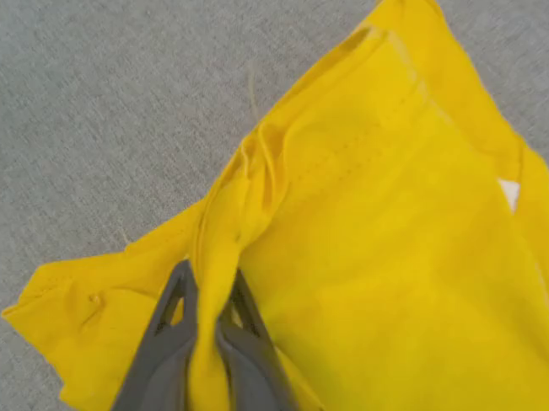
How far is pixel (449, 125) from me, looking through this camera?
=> 14.7 cm
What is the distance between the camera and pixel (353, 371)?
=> 12.6 cm
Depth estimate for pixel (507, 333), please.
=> 13.4 cm
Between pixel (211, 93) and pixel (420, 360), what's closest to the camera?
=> pixel (420, 360)
